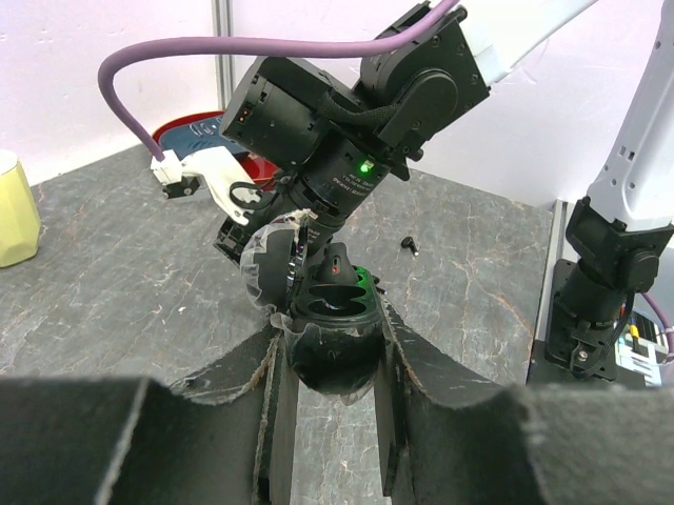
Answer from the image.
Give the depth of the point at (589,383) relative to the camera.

0.415 meters

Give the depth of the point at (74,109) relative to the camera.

0.650 meters

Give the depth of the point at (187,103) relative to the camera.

0.854 meters

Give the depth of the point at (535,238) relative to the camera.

0.633 meters

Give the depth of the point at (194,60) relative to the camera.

0.831 meters

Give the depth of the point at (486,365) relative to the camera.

0.426 meters

